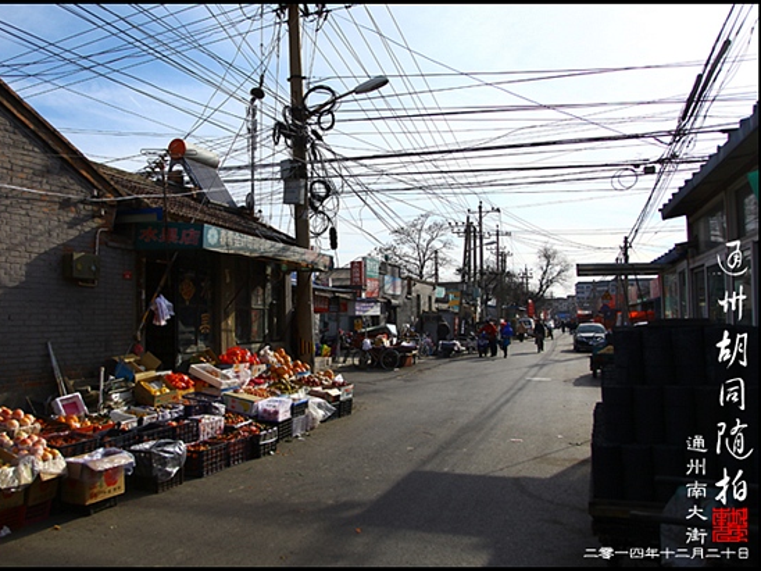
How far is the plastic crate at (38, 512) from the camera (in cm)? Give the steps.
Edge pixels: (24, 516), (51, 508)
Actual size ≈ 29.0 cm
Size in the image = √((51 - 24)² + (516 - 508)²) = 28 px
Focal length ≈ 610 px
Depth = focal length × actual size / size in the image = 610 × 29.0 / 28 = 631.8 cm
